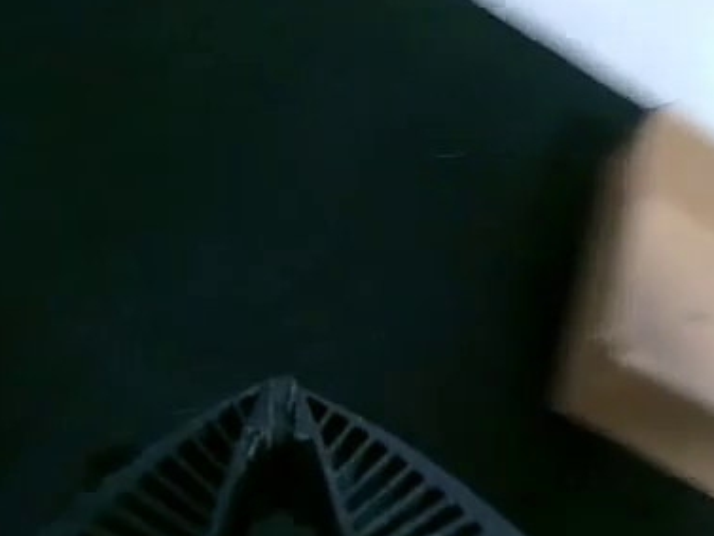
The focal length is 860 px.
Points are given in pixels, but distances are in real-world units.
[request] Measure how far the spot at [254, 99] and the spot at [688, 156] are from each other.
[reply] Estimated: 0.184 m.
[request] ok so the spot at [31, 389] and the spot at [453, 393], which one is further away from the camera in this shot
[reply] That would be the spot at [453, 393].
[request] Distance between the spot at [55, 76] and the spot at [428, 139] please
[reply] Around 0.140 m.
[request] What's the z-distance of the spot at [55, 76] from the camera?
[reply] It's roughly 0.294 m from the lens.
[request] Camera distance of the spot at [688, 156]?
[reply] It's about 0.363 m away.
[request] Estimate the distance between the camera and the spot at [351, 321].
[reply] The depth is 0.275 m.
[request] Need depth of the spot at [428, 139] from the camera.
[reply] 0.342 m from the camera.
